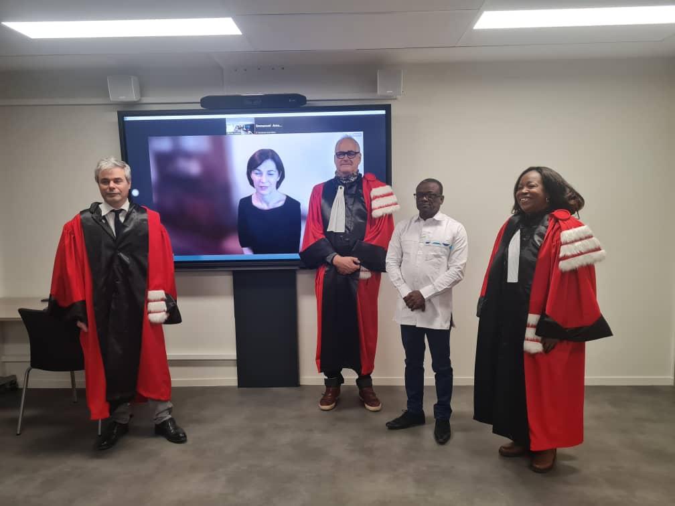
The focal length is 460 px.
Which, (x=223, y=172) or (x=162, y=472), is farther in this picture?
(x=223, y=172)

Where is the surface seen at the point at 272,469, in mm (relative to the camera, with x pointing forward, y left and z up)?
(2568, 368, -1222)

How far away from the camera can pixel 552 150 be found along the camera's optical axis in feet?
11.8

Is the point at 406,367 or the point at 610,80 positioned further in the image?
the point at 610,80

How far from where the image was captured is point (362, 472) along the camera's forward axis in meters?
2.51

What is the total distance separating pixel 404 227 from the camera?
294cm

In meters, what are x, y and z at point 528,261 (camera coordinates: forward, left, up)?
(2.42, -1.01, -0.04)

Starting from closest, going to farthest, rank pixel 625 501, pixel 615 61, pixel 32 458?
pixel 625 501 → pixel 32 458 → pixel 615 61

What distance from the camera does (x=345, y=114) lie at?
352 cm

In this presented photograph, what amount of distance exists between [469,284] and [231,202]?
2.02 m

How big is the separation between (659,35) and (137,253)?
364 centimetres

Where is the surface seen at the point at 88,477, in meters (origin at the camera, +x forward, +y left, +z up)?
(2.52, 1.38, -1.24)

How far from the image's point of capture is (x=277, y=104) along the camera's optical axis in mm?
3471

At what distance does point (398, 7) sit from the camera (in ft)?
8.12

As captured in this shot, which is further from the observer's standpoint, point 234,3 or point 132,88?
point 132,88

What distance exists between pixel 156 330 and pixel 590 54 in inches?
144

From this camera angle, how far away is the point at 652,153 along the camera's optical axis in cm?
355

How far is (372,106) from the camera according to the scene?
11.3 ft

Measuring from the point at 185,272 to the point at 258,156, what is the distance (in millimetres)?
1138

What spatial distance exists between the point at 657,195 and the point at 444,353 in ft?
7.51

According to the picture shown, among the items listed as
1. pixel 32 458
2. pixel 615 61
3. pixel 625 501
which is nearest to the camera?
pixel 625 501

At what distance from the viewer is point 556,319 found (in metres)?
2.30

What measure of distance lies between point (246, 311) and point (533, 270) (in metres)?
2.25
